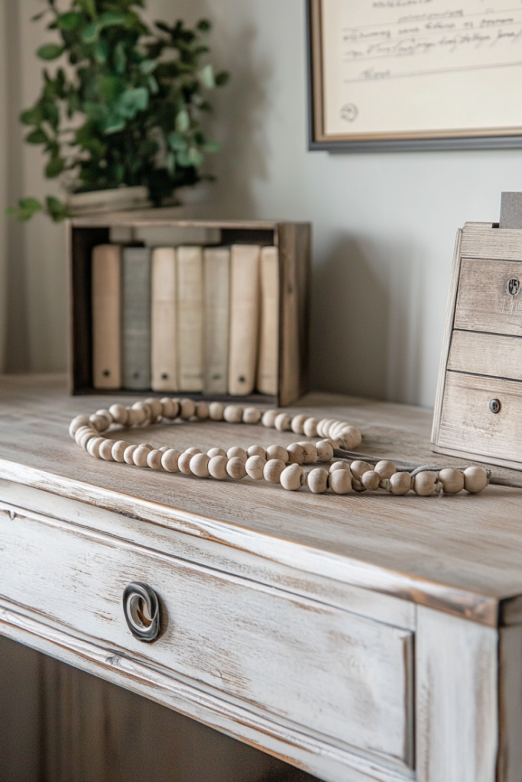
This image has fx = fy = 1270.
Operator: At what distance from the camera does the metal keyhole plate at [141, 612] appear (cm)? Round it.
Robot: The metal keyhole plate at [141, 612] appears at a camera distance of 125 centimeters.
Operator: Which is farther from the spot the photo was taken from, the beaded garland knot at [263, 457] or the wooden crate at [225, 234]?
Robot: When the beaded garland knot at [263, 457] and the wooden crate at [225, 234] are compared by camera distance, the farther is the wooden crate.
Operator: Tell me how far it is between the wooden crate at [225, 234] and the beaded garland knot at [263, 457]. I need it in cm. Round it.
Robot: The vector from the wooden crate at [225, 234] to the beaded garland knot at [263, 457] has a length of 53 centimeters.
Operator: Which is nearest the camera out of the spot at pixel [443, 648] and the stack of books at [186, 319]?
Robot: Looking at the spot at pixel [443, 648] and the stack of books at [186, 319], the camera sits closer to the spot at pixel [443, 648].
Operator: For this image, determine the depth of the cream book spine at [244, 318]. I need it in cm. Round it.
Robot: In this image, the depth of the cream book spine at [244, 318] is roughly 161 centimeters.
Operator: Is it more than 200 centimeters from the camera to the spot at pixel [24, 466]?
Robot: no
